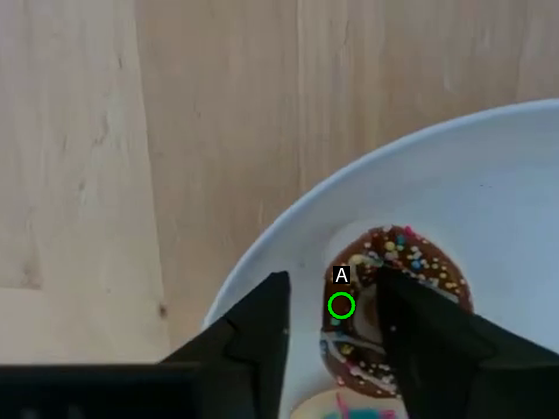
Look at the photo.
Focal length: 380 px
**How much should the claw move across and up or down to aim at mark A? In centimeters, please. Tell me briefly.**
0.2 cm right and 0.3 cm down.

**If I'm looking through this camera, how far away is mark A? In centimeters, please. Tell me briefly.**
Looks like 10.2 cm.

